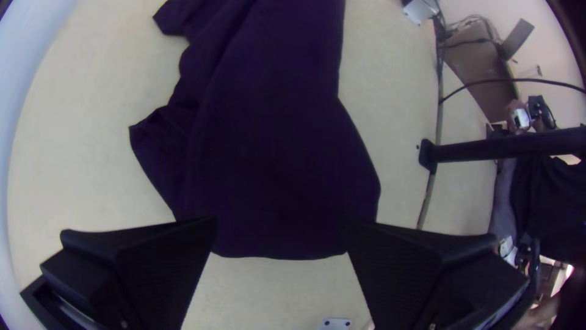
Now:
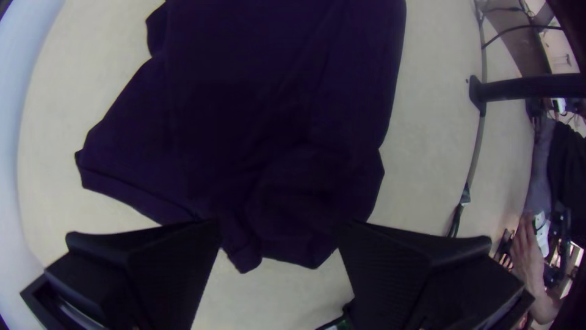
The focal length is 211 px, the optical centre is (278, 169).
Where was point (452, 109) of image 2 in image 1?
[398, 179]
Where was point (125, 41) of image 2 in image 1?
[105, 125]
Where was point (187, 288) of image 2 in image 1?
on the gripper
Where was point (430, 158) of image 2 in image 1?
hidden
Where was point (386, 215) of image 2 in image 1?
[334, 276]
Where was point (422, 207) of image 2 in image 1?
hidden
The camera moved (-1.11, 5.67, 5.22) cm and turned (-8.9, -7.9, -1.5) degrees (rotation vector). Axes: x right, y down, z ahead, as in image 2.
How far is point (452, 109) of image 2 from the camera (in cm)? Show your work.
Match in image 1: (398, 179)
Lens distortion: too large to triangulate
Depth by eye ≈ 19.4 cm
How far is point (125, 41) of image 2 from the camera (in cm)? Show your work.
Match in image 1: (105, 125)
Lens distortion: too large to triangulate
Depth by eye ≈ 16.3 cm
